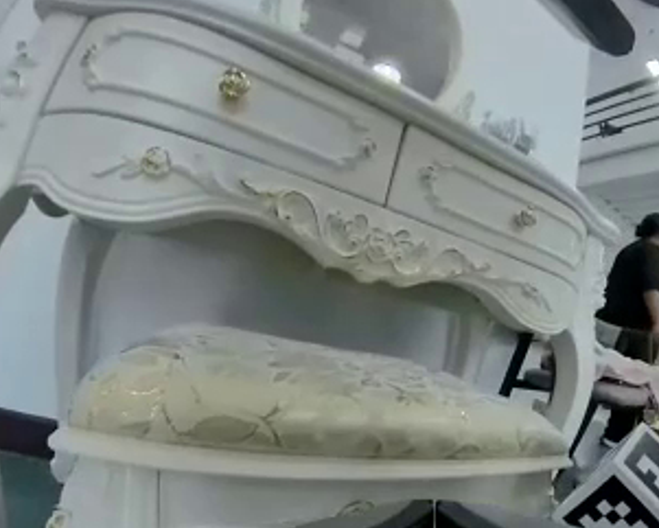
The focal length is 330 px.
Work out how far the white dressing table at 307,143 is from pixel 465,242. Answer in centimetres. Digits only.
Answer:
23.4
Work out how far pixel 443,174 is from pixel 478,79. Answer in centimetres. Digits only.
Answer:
74.1
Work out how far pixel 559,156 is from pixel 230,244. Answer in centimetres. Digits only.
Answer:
118.2
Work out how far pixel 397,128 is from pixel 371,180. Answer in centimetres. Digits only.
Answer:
8.2
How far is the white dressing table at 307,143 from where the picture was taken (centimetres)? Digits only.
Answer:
38.6
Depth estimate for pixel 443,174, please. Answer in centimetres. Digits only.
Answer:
43.0
